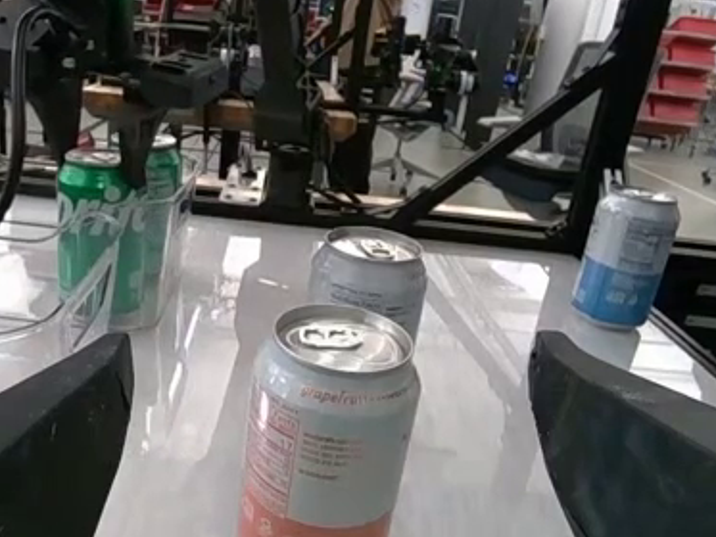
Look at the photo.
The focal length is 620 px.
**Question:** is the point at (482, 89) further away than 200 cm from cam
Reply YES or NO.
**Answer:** YES

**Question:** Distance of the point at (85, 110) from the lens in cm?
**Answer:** 42.0

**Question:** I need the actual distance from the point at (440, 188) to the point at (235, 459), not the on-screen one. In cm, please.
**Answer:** 51.7

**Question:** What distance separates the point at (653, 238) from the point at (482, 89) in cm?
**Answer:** 276.7

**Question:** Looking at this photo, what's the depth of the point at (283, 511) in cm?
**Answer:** 24.2

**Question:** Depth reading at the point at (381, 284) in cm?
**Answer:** 32.8

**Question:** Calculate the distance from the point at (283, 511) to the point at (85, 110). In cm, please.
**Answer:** 31.9

